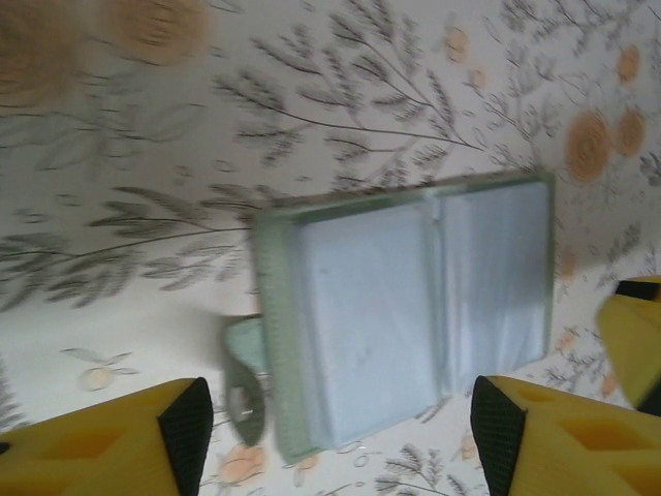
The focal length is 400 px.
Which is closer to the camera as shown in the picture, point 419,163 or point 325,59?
point 325,59

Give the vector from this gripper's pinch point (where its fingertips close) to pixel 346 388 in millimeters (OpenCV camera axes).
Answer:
(3, 24, 74)

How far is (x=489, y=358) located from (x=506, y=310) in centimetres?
2.7

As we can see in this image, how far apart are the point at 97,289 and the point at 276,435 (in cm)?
8.9

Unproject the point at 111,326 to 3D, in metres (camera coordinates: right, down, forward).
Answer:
(-0.072, 0.025, 0.130)

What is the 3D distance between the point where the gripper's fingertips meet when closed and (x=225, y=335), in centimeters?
6.8

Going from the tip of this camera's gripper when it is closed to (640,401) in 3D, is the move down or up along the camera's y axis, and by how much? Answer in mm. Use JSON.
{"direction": "down", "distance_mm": 21}

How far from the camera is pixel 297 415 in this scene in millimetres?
163

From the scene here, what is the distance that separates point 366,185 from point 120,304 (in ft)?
0.33

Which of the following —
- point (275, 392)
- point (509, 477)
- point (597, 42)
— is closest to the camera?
point (509, 477)

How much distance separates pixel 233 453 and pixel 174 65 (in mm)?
141

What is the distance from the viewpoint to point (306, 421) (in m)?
0.16

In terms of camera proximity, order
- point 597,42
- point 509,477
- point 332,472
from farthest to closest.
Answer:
point 597,42, point 332,472, point 509,477

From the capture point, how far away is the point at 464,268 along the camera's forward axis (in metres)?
0.19

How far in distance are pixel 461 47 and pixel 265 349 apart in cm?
15.2

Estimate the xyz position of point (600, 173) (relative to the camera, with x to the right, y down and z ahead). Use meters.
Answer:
(0.155, -0.044, 0.231)

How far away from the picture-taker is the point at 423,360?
0.18 metres

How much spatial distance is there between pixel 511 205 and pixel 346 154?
0.10 metres

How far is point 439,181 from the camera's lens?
0.590 ft

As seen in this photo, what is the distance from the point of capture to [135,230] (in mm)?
129

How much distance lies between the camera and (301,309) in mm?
153

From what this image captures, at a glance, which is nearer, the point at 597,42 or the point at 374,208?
the point at 374,208

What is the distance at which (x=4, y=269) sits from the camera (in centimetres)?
11.5

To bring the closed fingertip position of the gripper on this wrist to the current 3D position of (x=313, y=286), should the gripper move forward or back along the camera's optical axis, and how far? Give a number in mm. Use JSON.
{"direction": "forward", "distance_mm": 59}

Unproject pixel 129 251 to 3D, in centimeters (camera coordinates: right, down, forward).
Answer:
(-6.6, 0.1, 12.9)

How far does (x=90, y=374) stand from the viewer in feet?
0.42

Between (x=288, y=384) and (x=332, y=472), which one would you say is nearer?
(x=288, y=384)
